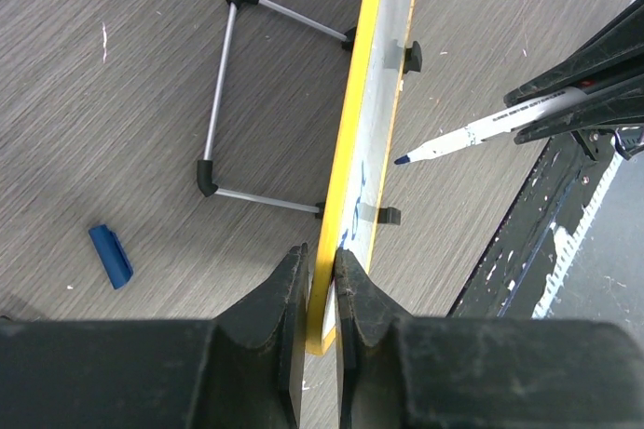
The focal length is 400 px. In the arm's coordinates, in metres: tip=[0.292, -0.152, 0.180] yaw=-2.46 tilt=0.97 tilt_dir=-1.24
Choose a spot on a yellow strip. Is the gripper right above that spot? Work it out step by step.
Yellow strip: at (318, 342)
Going straight down, the gripper lands at: (220, 235)
Gap right in the picture: about -0.008 m (as if seen from straight overhead; perspective puts the point's pixel right of the landing spot)
Gap up in the picture: about -0.026 m
Picture right, in the arm's axes = (cos(yaw), sin(yaw)) = (cos(-2.46), sin(-2.46)) = (-0.777, -0.630)
Picture up, in the arm's axes = (-sin(yaw), cos(yaw)) = (0.630, -0.777)
Move = gap right * picture right + gap up * picture up = -0.008 * (-0.777, -0.630) + (-0.026) * (0.630, -0.777) = (-0.010, 0.025) m
Target = tip + move = (0.292, -0.152) + (-0.010, 0.025) = (0.282, -0.127) m
Length of the move = sqrt((-0.010)^2 + 0.025^2) = 0.027 m
Lined up (within 0.02 m)? 0.027 >= 0.02, so no
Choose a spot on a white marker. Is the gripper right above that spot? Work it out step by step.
White marker: at (541, 107)
Going straight down, the gripper lands at: (220, 235)
Gap right in the picture: about 0.092 m
Gap up in the picture: about 0.061 m
Picture right, in the arm's axes = (cos(yaw), sin(yaw)) = (cos(-2.46), sin(-2.46)) = (-0.777, -0.630)
Picture up, in the arm's axes = (-sin(yaw), cos(yaw)) = (0.630, -0.777)
Move = gap right * picture right + gap up * picture up = 0.092 * (-0.777, -0.630) + 0.061 * (0.630, -0.777) = (-0.033, -0.105) m
Target = tip + move = (0.292, -0.152) + (-0.033, -0.105) = (0.259, -0.257) m
Length of the move = sqrt((-0.033)^2 + (-0.105)^2) = 0.110 m
Lined up (within 0.02 m)? 0.110 >= 0.02, so no
